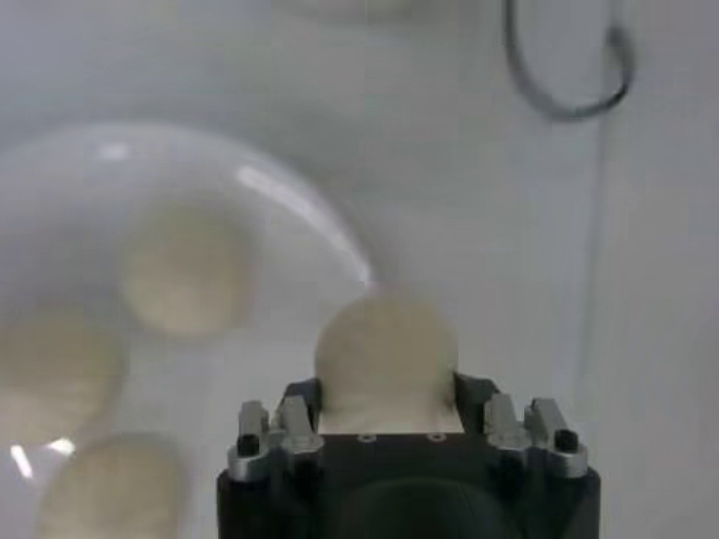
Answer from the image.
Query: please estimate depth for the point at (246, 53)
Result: around 0.361 m
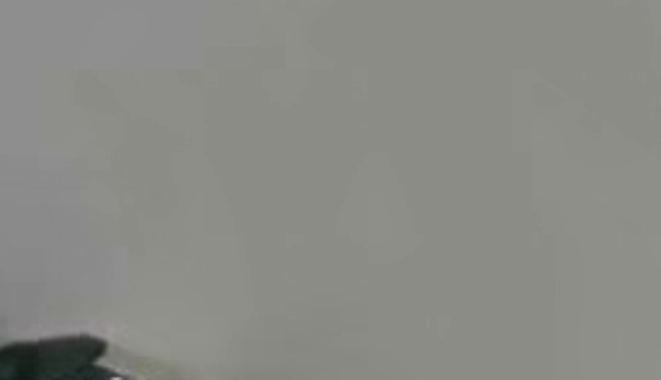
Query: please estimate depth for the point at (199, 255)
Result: around 0.774 m
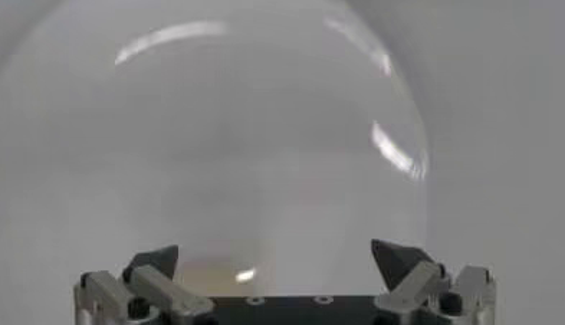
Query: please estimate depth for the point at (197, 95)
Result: around 0.323 m
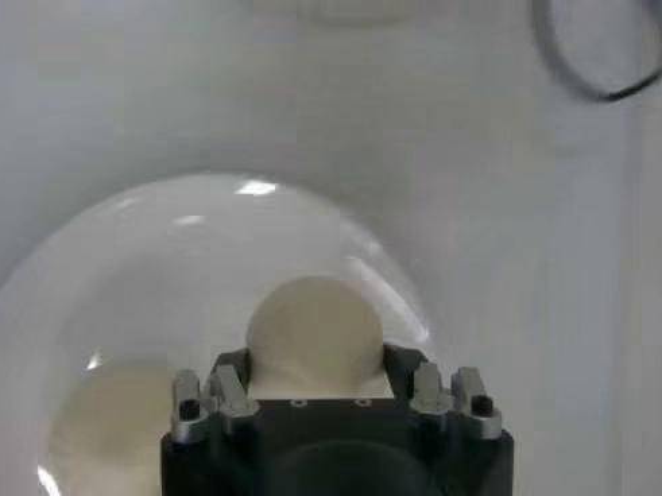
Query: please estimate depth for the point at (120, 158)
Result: around 0.286 m
